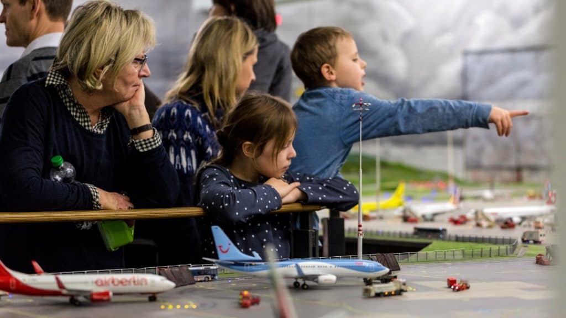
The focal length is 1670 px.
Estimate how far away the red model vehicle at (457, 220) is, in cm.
971.1
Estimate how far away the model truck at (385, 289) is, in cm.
344.3
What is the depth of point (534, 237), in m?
6.186
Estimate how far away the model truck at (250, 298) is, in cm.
326.0
